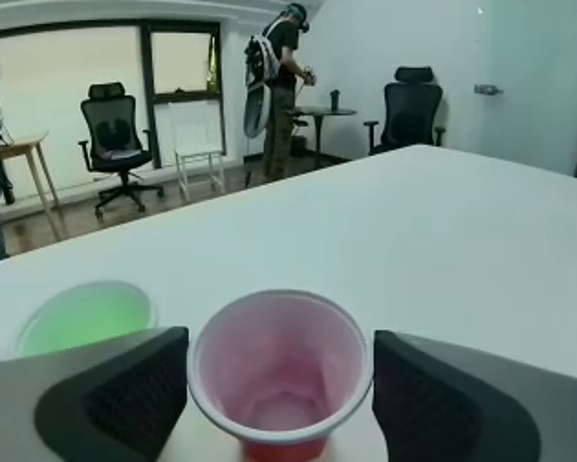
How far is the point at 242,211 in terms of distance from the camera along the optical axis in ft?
1.434

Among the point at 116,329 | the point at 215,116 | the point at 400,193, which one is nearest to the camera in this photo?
the point at 116,329

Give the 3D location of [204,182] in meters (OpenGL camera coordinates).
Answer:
(-0.932, 0.528, -2.959)

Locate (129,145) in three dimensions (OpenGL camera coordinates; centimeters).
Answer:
(-152.7, 79.1, -235.6)

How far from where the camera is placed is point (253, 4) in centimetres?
263.4

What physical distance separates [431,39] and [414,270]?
106.13 inches

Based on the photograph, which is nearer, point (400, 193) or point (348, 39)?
point (400, 193)

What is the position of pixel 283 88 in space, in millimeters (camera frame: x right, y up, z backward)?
(-45, 1206, -2181)

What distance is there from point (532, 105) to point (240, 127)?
10.287 feet

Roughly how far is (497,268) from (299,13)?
2.575 meters

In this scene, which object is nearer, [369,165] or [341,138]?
[369,165]

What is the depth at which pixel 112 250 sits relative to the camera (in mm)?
327

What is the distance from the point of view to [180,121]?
302.6 cm

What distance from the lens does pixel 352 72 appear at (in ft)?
9.149

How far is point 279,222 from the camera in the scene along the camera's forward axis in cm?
40.4

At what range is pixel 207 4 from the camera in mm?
2374

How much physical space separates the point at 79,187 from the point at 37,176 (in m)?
1.095

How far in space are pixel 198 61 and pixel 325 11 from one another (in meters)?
1.677

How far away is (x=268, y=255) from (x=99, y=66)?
331.9 centimetres

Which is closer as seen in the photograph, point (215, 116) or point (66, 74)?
point (66, 74)

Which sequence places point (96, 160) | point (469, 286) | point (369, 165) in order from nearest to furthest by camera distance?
point (469, 286) → point (369, 165) → point (96, 160)

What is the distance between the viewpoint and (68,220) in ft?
6.878

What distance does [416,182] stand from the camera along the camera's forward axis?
1.809 feet
